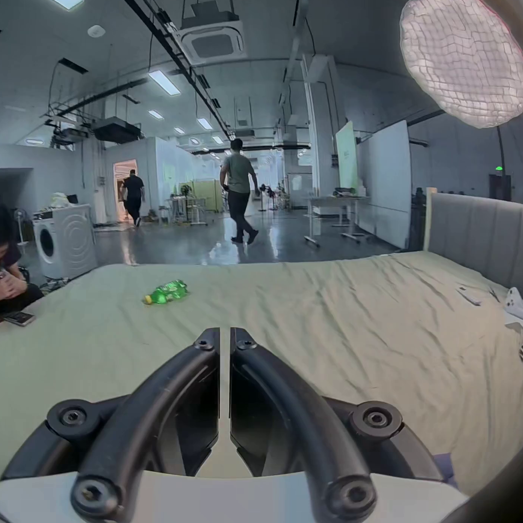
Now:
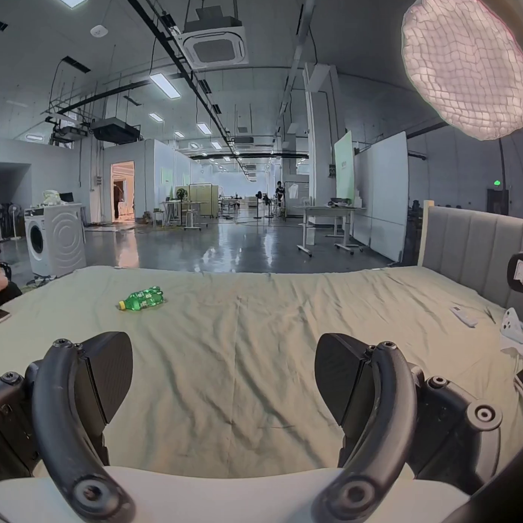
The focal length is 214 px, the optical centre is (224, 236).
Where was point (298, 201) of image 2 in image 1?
[302, 192]
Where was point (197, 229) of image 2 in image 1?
[203, 224]
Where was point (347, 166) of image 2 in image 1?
[349, 156]
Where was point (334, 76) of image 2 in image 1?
[333, 67]
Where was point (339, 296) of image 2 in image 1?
[352, 280]
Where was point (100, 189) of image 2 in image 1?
[103, 190]
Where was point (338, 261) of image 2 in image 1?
[345, 250]
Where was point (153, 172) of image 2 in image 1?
[156, 170]
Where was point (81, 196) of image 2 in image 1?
[85, 197]
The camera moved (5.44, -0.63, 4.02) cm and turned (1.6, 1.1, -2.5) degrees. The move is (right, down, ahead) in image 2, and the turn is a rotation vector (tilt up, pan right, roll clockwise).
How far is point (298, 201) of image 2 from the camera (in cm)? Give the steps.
Match in image 1: (302, 192)
Lens distortion: small
Without the rotation = (302, 192) rotated by (-1.6, -1.1, 2.5) degrees = (299, 202)
Disparity in x = 299 - 298 = 1 px, too small to triangulate
Estimated depth ≈ 675.9 cm
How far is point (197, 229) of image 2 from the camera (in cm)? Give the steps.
Match in image 1: (203, 224)
Lens distortion: small
Without the rotation = (203, 224) rotated by (-1.6, -1.1, 2.5) degrees = (199, 229)
Disparity in x = 199 - 197 = 2 px, too small to triangulate
Estimated depth ≈ 560.9 cm
